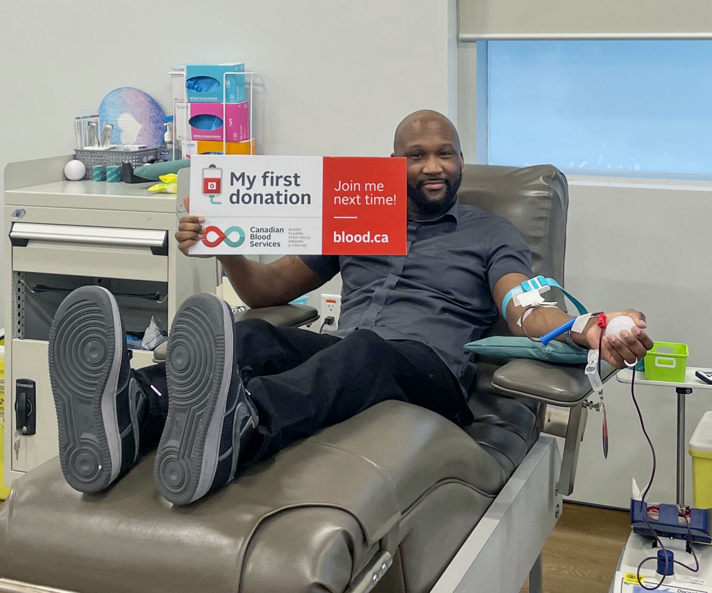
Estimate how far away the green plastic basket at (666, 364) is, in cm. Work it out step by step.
Endpoints: (644, 362), (686, 362)
Real span ≈ 9.9 cm
Span in the image = 686 − 644 = 42 px
Focal length ≈ 850 px
Depth = focal length × real span / span in the image = 850 × 9.9 / 42 = 200.4 cm
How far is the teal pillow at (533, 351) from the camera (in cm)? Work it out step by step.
Endpoints: (466, 344), (587, 355)
Real span ≈ 23.1 cm
Span in the image = √((587 − 466)² + (355 − 344)²) = 121 px
Depth = focal length × real span / span in the image = 850 × 23.1 / 121 = 162.3 cm
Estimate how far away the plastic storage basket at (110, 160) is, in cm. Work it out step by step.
Endpoints: (78, 160), (159, 149)
Real span ≈ 26.1 cm
Span in the image = √((159 − 78)² + (160 − 149)²) = 82 px
Depth = focal length × real span / span in the image = 850 × 26.1 / 82 = 270.5 cm
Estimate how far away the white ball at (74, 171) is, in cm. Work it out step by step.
Endpoints: (63, 170), (86, 170)
Real span ≈ 7.2 cm
Span in the image = 86 − 63 = 23 px
Depth = focal length × real span / span in the image = 850 × 7.2 / 23 = 266.1 cm
